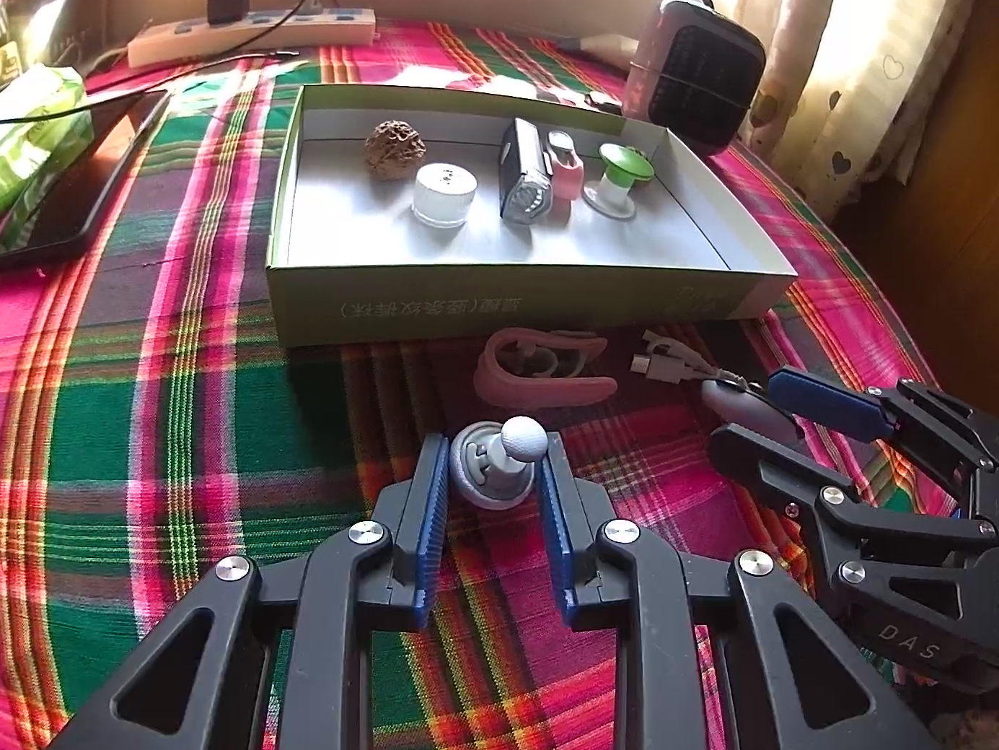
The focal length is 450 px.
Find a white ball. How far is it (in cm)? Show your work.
Location: (523, 436)
Edges: (501, 439), (547, 439)
Size in pixels = 547 - 501 = 46 px
Real size ~ 1.1 cm
Depth = focal length * real size / size in pixels = 450 * 1.1 / 46 = 10.8 cm
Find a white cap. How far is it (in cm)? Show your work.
Location: (445, 195)
Edges: (412, 187), (471, 203)
Size in pixels = sqrt((471 - 412)**2 + (203 - 187)**2) = 61 px
Real size ~ 2.7 cm
Depth = focal length * real size / size in pixels = 450 * 2.7 / 61 = 19.9 cm
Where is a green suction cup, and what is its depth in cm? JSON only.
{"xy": [625, 171], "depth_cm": 21.7}
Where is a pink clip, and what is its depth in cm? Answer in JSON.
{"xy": [568, 177], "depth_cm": 22.1}
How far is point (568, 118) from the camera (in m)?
0.25
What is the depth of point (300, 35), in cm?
31.6
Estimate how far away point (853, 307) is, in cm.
28.0
